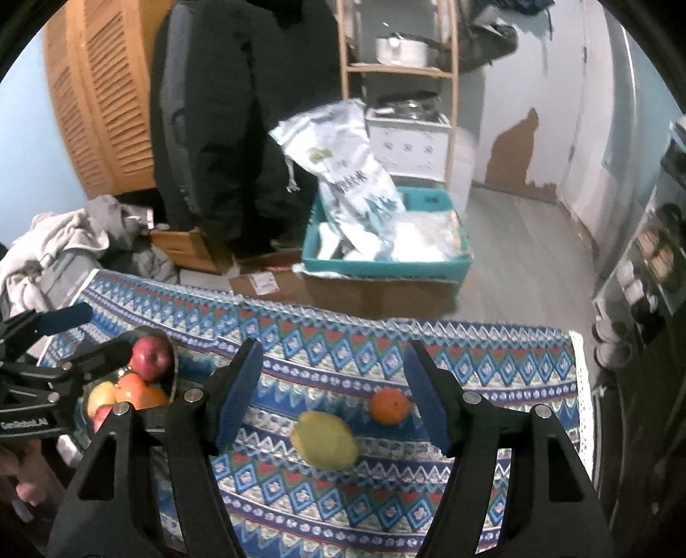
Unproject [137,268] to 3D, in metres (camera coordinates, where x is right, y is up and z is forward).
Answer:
(-0.766, 0.035, 0.837)

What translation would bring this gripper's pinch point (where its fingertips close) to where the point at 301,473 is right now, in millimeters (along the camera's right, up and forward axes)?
(-39, -202, 129)

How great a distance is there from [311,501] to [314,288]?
431 millimetres

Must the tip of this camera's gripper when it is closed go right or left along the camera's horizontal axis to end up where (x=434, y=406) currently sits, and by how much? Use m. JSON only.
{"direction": "right", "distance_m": 0.031}

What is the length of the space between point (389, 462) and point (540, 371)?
0.258m

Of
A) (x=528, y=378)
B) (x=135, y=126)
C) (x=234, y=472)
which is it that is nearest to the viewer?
(x=234, y=472)

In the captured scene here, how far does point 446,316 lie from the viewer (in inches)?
32.02

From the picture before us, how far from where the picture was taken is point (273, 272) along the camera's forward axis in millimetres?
787

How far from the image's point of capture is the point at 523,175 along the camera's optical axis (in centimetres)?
122.1

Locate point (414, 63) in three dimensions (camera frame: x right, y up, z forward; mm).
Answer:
(218, 563, 500)

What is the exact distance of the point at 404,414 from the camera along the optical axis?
0.277 meters

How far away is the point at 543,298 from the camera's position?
0.803 meters

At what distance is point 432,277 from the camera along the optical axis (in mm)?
514

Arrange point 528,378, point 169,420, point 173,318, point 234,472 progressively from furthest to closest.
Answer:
point 173,318 → point 528,378 → point 234,472 → point 169,420

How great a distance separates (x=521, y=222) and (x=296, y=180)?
1.224 m

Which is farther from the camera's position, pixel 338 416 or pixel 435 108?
pixel 435 108

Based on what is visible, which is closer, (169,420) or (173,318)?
(169,420)

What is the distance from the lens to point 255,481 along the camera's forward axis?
0.246 metres

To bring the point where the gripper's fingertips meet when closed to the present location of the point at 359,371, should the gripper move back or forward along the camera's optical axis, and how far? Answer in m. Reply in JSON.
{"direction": "forward", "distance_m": 0.214}

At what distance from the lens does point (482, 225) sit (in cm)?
113.0

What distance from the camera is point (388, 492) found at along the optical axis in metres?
0.234

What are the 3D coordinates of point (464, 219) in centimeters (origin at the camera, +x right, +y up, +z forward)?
(64.8, 28.3, 116.3)

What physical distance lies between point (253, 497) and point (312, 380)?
0.185m

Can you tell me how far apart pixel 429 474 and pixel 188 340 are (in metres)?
0.424

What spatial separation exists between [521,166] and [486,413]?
172.1cm

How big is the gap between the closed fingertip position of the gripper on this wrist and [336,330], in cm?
24.5

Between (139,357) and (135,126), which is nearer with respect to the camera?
(139,357)
